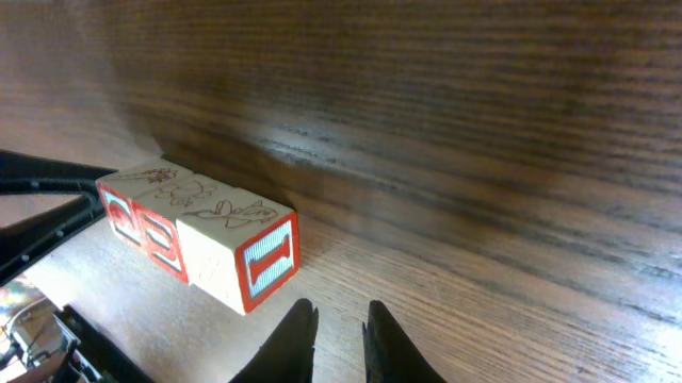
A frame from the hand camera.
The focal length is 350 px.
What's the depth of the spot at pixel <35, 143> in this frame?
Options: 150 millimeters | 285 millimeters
285 millimeters
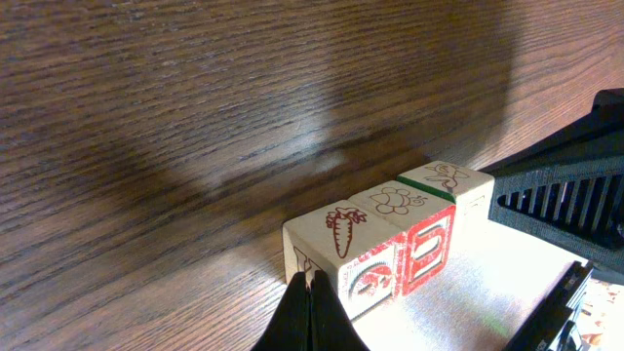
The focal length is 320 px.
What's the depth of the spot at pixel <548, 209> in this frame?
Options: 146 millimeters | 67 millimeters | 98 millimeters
146 millimeters
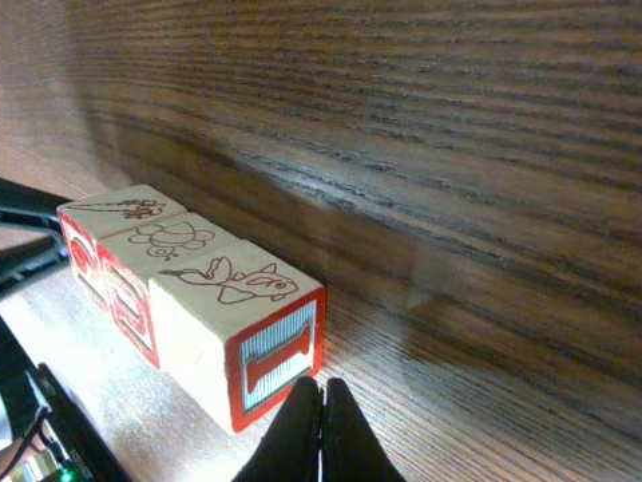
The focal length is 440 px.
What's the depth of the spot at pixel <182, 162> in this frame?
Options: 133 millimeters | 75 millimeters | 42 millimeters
133 millimeters
